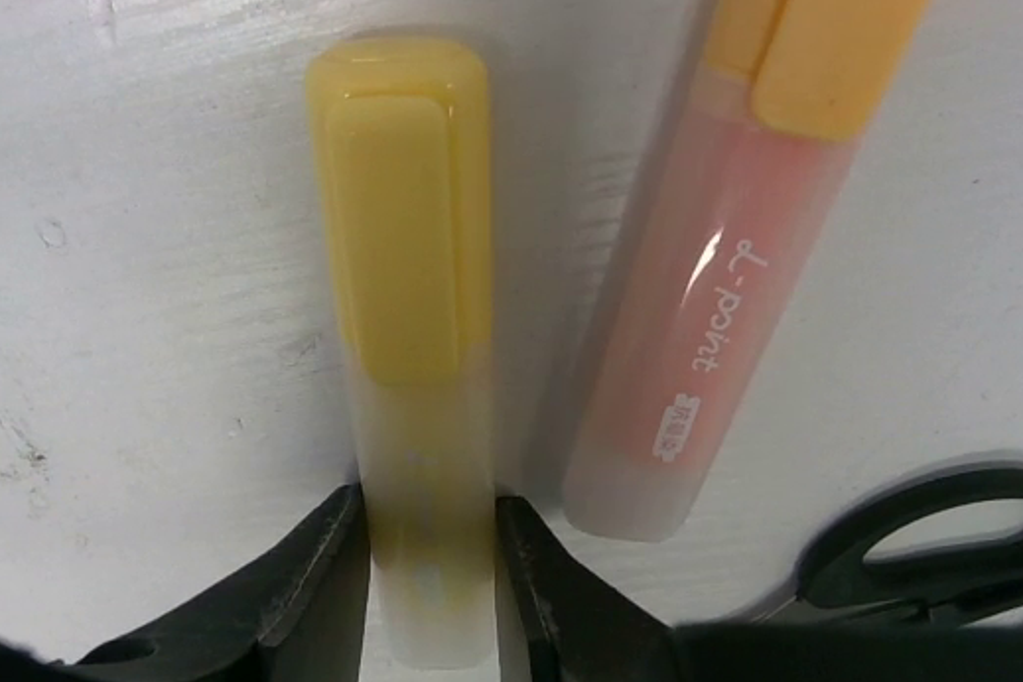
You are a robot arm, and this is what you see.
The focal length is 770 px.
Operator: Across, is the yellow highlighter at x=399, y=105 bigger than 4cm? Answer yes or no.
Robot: no
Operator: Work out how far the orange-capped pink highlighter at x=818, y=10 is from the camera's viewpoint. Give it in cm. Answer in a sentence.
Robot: In camera coordinates, the orange-capped pink highlighter at x=818, y=10 has a depth of 9cm.
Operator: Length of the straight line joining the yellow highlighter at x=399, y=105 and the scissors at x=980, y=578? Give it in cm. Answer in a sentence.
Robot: As the crow flies, the yellow highlighter at x=399, y=105 to the scissors at x=980, y=578 is 14cm.
